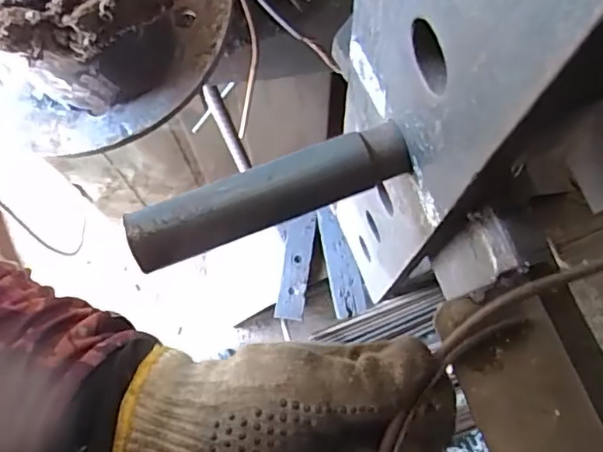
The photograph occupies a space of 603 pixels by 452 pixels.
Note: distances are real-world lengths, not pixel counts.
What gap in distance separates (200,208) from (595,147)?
520mm

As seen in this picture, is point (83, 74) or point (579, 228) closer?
point (83, 74)

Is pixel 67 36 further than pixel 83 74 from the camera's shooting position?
No

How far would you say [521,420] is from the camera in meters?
0.239

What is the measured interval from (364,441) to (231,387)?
5.9 cm

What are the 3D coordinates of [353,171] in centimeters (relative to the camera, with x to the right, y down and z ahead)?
(2.9, -3.0, 30.8)

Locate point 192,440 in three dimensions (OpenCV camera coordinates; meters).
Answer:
(-0.043, 0.085, 0.226)

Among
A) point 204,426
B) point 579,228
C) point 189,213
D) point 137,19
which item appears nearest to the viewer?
point 204,426

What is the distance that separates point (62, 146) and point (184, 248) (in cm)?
16.2

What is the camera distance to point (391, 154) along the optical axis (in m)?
0.308

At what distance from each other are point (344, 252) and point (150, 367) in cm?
73.9

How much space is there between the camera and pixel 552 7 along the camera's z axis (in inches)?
5.58

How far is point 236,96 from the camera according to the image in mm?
871

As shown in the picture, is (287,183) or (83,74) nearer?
(287,183)

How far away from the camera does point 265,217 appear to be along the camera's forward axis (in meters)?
0.312

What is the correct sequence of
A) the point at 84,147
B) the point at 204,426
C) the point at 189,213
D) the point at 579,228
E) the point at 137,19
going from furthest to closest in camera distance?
the point at 579,228
the point at 84,147
the point at 137,19
the point at 189,213
the point at 204,426

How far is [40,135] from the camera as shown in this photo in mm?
412

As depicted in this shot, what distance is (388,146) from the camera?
31.0 centimetres

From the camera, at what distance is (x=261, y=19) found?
1.705 feet

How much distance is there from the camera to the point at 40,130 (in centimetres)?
41.3

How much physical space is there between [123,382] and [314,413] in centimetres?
8.5

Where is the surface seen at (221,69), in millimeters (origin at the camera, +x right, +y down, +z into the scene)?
(-79, -154, 561)

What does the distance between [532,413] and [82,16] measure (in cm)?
30.5
